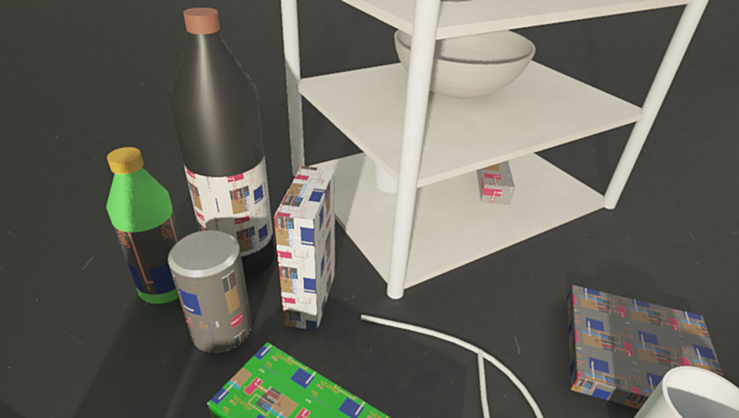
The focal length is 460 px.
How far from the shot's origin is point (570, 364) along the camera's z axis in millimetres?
503

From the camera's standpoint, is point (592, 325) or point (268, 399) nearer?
point (268, 399)

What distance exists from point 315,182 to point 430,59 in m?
0.171

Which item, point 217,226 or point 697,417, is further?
point 217,226

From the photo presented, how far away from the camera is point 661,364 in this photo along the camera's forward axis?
1.586 ft

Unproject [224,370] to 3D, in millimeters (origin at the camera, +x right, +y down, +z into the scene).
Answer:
(-151, 168, 481)

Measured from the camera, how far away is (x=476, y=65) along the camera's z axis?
57.7 cm

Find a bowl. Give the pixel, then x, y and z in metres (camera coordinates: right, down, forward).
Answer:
(472, 51), at (0.165, -0.251, 0.736)

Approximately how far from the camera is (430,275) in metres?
0.599

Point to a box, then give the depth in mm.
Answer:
(307,246), 450 mm

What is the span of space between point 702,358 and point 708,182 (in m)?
0.462

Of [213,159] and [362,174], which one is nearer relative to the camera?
[213,159]

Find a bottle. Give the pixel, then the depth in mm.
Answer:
(222,141), 467 mm

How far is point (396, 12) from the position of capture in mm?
428

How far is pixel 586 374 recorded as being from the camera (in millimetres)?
469

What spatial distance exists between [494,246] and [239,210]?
0.348m

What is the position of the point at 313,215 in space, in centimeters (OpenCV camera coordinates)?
(-5.3, 0.6, 43.7)

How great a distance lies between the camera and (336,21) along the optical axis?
5.044 feet

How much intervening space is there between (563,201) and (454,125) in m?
0.266

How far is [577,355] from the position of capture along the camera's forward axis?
1.600 ft
